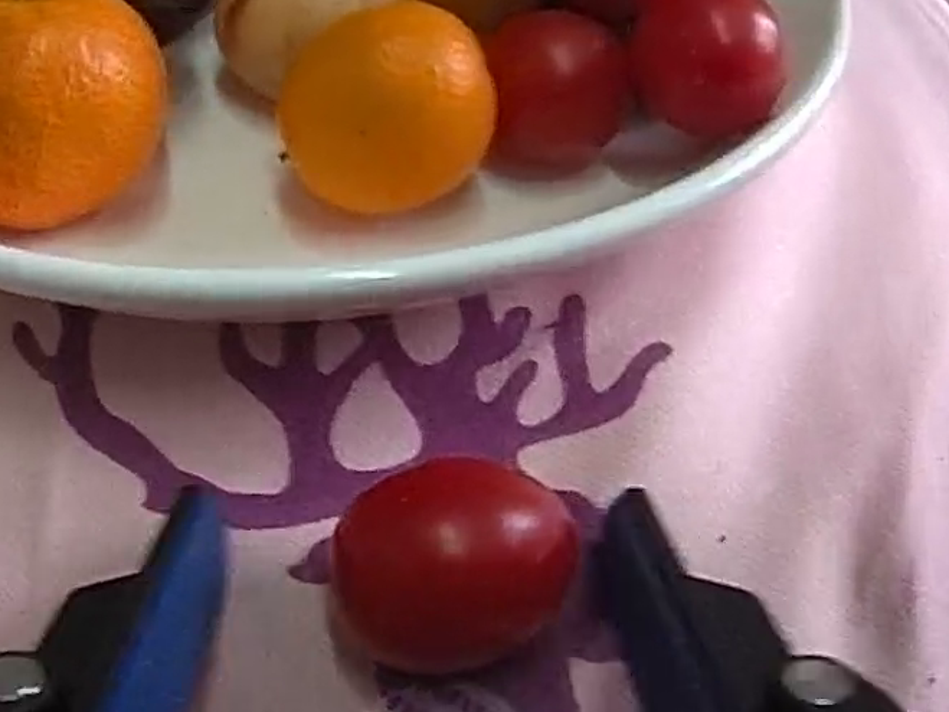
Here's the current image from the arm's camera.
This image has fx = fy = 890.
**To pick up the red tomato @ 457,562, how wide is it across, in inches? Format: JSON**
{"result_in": 1.3}

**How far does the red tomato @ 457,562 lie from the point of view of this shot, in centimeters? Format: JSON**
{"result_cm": 10.1}

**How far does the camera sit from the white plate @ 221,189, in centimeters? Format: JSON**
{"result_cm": 16.0}

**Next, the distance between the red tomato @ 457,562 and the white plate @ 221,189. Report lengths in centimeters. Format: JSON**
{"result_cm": 8.8}

